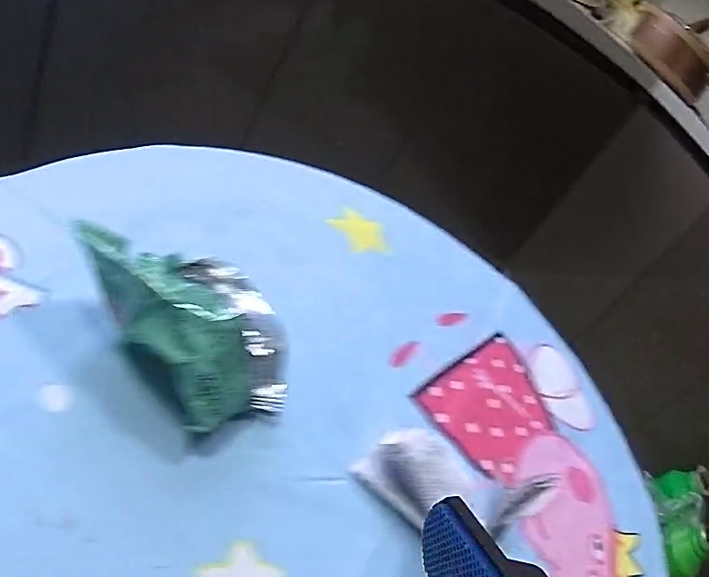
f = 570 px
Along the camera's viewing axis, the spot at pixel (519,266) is 169 cm out.
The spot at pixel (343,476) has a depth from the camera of 27 cm.
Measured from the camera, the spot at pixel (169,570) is 19 cm away.
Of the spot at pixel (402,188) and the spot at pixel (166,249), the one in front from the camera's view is the spot at pixel (166,249).
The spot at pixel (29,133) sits 67 cm from the camera.
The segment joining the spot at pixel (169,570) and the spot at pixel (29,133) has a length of 69 cm.
